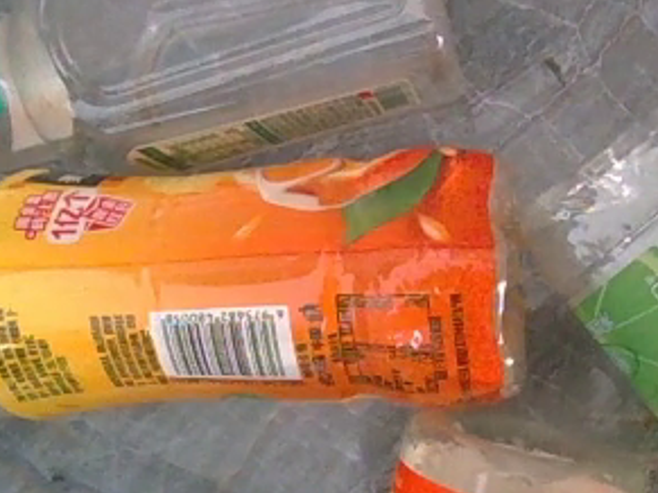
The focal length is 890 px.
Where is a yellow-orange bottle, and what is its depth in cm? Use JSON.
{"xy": [37, 297], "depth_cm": 19.9}
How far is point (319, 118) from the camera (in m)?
0.230
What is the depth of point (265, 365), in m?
0.198
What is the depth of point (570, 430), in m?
0.240
